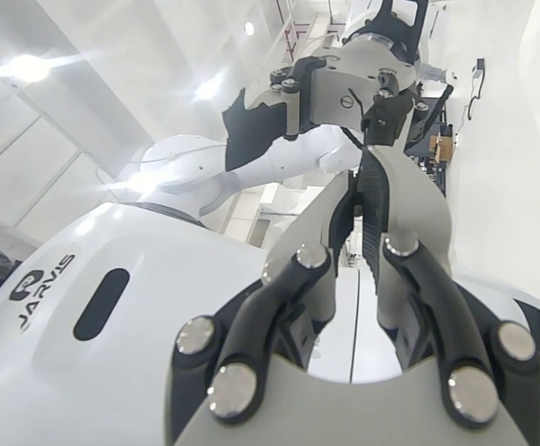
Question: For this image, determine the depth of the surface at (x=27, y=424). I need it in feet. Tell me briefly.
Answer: 1.2 feet or so.

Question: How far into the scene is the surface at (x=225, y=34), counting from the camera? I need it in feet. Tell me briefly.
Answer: Roughly 19.0 feet from the viewpoint.

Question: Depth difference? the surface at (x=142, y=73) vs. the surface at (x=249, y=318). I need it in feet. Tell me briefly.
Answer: By about 16.5 feet.

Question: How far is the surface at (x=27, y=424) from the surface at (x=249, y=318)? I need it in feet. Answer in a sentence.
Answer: I get 1.3 feet.

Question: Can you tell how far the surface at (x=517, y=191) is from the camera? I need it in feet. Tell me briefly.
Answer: Approximately 6.3 feet.

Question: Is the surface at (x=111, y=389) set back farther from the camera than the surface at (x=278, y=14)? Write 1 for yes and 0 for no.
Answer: 0

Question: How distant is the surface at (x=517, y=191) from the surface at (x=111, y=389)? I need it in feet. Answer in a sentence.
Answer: They're about 8.2 feet apart.

